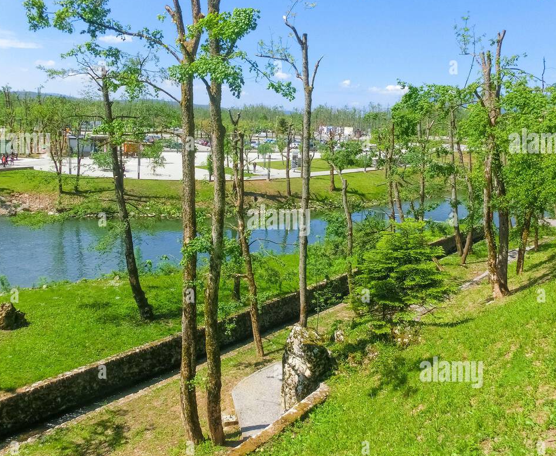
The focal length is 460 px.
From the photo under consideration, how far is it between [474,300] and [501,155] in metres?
7.27

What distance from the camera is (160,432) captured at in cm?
1489

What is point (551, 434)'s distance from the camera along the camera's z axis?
7.78 meters

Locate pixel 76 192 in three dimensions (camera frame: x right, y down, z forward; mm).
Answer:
(-23783, -4099, 55104)

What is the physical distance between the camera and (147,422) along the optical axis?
15.6 meters

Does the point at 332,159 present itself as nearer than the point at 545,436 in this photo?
No

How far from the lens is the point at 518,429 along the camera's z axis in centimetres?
823

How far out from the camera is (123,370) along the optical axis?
1876 centimetres

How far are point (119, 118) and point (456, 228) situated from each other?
927 inches

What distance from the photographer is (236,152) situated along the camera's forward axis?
68.6 ft

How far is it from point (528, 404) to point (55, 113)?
6672 cm

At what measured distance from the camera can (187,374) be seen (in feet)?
42.1

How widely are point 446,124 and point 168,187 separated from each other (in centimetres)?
4164

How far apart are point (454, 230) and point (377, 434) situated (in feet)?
104

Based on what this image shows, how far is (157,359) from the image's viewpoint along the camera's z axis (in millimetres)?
20058

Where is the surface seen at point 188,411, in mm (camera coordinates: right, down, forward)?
(-2574, 5270, 13107)

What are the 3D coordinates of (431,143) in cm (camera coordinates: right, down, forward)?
(965, -529, 2956)

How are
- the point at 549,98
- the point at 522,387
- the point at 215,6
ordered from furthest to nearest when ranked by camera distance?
the point at 549,98, the point at 215,6, the point at 522,387

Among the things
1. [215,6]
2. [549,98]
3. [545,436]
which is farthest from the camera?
[549,98]

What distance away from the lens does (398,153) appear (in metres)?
31.7

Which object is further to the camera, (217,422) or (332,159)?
(332,159)

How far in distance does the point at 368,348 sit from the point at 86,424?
9.95m

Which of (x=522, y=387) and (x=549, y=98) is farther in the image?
(x=549, y=98)
